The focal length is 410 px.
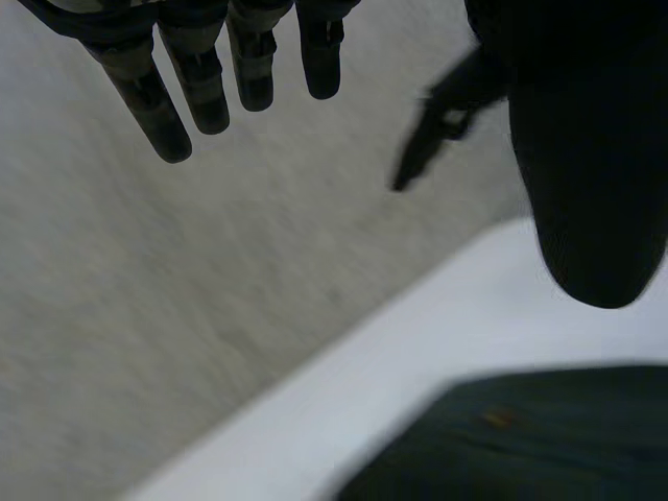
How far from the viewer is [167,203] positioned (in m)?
0.607

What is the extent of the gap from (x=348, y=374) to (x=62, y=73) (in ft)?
1.870

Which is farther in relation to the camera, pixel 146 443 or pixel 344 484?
pixel 146 443

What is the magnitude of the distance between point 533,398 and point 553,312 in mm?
146

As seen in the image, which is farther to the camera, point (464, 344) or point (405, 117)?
point (405, 117)

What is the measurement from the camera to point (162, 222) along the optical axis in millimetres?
601

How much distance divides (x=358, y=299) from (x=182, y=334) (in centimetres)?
30.4

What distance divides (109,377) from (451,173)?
2.390ft

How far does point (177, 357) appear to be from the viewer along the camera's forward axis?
59.2 cm

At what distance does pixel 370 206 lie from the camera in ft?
2.533

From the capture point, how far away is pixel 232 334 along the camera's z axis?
631mm

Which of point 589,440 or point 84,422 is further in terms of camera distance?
point 84,422

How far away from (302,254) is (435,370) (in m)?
0.326

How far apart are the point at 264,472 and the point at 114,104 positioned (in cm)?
53.1

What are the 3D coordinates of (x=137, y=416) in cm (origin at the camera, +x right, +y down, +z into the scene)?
(-27.2, 22.4, 56.0)

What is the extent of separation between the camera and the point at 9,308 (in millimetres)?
507

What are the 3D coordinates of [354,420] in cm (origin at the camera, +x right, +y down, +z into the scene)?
(2.0, 17.5, 43.2)

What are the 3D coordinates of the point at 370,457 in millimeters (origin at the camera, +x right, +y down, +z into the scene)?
(31, 180, 360)

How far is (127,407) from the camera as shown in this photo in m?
0.556

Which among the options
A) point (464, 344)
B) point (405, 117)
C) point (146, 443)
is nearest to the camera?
point (464, 344)

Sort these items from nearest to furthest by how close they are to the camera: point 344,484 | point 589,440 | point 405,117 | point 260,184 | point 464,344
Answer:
point 589,440
point 344,484
point 464,344
point 260,184
point 405,117

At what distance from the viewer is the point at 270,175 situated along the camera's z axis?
686mm

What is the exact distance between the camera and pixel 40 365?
51.6 cm
